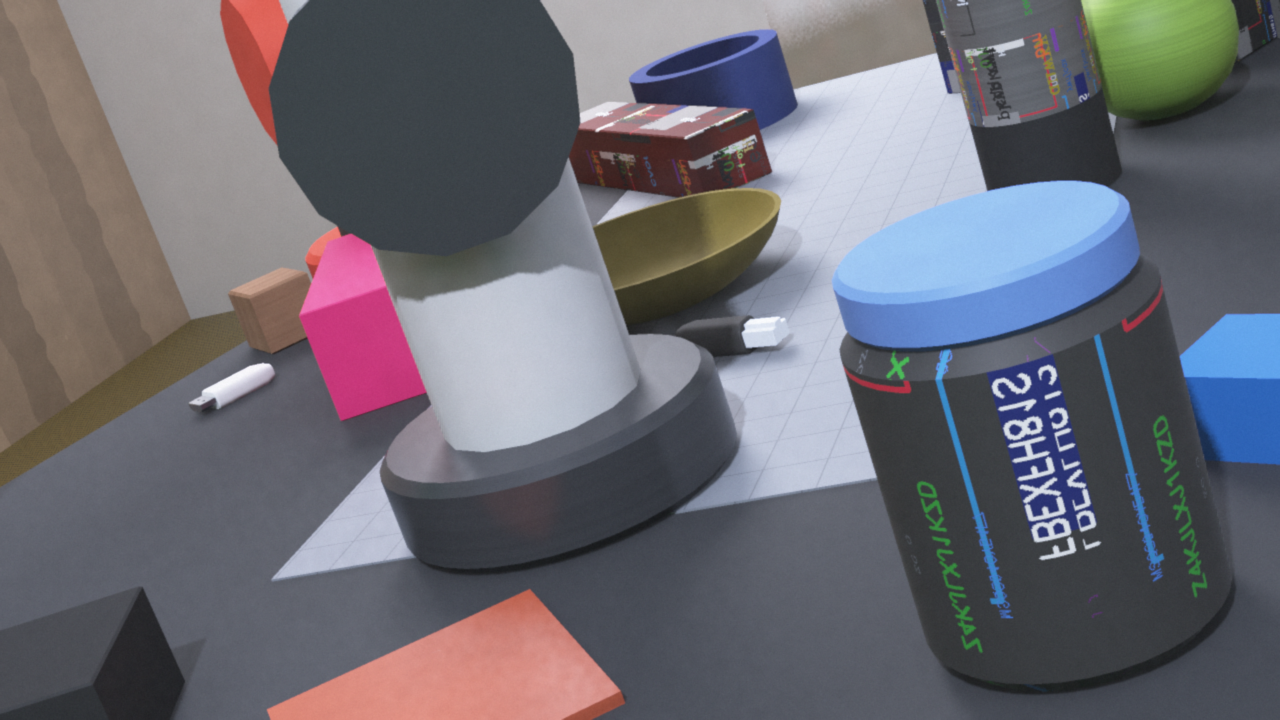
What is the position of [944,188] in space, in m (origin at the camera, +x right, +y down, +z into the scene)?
(0.147, -0.083, 0.880)

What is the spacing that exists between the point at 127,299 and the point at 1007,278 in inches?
179.98

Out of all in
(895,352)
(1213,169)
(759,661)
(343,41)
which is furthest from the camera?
(1213,169)

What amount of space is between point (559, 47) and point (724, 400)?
0.487 feet

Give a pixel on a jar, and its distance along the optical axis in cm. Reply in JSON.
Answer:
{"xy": [1033, 436], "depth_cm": 41.3}

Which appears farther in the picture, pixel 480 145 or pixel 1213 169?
pixel 1213 169

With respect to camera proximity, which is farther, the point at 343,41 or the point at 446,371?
the point at 446,371

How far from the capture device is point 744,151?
3.307 ft

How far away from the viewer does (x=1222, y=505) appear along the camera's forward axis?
503 mm

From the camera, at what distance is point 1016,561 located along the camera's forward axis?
425 mm

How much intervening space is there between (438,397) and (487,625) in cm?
9.5

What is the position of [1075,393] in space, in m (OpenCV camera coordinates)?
(0.098, 0.008, 0.410)

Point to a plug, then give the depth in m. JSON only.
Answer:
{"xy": [734, 334], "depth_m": 0.739}

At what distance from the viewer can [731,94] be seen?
1.120m

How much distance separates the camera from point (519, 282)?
1.981 ft

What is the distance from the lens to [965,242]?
43.5 centimetres

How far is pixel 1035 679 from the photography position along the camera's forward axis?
43.7cm

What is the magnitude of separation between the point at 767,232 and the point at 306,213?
3.998m

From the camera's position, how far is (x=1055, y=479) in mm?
416
